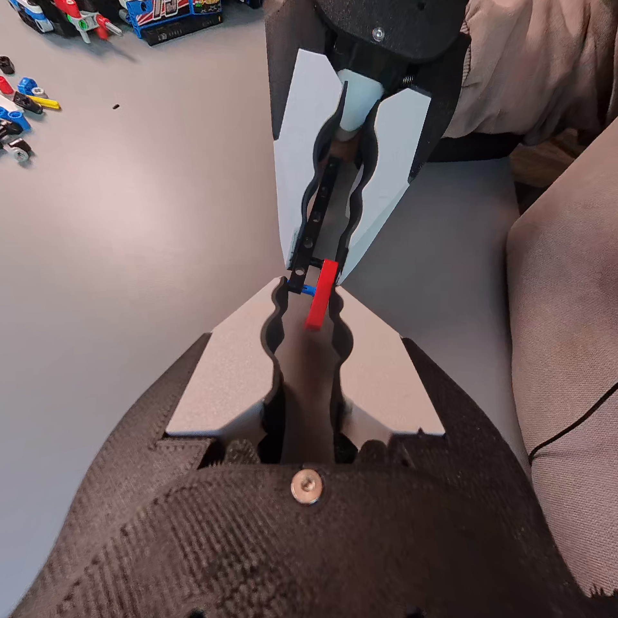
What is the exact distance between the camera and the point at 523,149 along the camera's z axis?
0.316 metres

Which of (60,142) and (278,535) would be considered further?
(60,142)

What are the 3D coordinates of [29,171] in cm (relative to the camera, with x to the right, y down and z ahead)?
(-18.3, -9.0, 17.0)

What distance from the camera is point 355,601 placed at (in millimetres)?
38

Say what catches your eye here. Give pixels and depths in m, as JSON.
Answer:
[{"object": "partly built race car", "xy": [173, 16], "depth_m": 0.255}, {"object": "grey table", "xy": [134, 217], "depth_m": 0.172}]

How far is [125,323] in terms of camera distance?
0.146 metres

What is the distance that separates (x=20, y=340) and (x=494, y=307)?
0.302m

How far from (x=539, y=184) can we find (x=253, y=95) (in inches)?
12.87

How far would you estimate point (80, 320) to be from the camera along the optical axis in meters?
0.141

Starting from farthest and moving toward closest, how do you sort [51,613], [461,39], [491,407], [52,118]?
[52,118] → [491,407] → [461,39] → [51,613]

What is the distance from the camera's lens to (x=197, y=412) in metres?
0.068

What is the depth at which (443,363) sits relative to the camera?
0.176 metres

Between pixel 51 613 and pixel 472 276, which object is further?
pixel 472 276

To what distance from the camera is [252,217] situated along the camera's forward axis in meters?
0.192

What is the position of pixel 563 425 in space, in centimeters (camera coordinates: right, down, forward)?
(14.1, 6.4, 14.3)

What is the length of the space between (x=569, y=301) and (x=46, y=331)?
0.988ft

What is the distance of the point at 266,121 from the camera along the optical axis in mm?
237

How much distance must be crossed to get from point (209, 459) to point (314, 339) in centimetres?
10.9
